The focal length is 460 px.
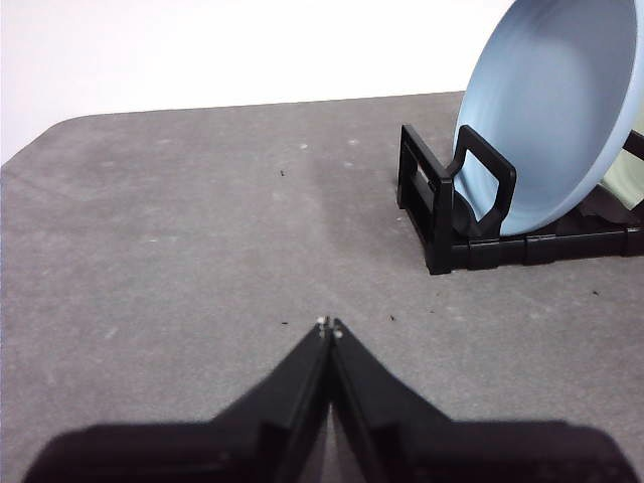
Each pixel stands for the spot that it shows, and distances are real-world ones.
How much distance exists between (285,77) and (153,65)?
20.0cm

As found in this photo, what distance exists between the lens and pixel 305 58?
71.7cm

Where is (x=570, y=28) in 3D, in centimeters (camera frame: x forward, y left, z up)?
(33.9, -17.7, 15.8)

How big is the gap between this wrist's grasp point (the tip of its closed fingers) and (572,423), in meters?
0.18

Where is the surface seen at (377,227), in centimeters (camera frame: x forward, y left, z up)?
(40.9, -4.3, 1.3)

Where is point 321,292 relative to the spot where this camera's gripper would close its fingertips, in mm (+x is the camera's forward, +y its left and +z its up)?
(203, 6, -10)

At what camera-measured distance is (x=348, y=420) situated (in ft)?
0.30

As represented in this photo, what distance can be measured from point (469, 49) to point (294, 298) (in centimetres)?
58.7

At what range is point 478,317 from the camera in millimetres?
306

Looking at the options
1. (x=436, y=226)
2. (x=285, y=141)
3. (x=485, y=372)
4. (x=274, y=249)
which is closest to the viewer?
(x=485, y=372)

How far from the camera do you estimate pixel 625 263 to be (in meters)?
0.35

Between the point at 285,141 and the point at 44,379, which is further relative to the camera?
the point at 285,141

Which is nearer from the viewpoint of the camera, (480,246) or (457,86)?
(480,246)

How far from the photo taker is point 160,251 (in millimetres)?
390

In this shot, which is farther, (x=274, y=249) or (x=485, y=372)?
(x=274, y=249)

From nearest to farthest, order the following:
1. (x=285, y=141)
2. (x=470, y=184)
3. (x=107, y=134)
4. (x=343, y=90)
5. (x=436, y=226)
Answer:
(x=436, y=226) < (x=470, y=184) < (x=285, y=141) < (x=107, y=134) < (x=343, y=90)

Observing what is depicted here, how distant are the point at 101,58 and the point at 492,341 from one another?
2.241 feet

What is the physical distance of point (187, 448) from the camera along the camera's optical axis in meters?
0.05

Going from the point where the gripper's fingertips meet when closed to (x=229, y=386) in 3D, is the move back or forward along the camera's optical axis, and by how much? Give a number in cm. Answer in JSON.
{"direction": "forward", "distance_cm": 13.4}

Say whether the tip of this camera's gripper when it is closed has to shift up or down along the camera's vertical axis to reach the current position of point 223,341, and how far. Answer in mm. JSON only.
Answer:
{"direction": "down", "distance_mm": 38}

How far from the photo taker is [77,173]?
53.4 centimetres

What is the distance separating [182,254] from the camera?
384mm

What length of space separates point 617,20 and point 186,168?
429 mm

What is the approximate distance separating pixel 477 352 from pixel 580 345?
0.208 feet

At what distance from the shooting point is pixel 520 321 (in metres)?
0.30

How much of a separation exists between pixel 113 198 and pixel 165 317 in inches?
8.44

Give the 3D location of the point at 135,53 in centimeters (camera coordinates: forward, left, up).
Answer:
(68.7, 29.0, 28.2)
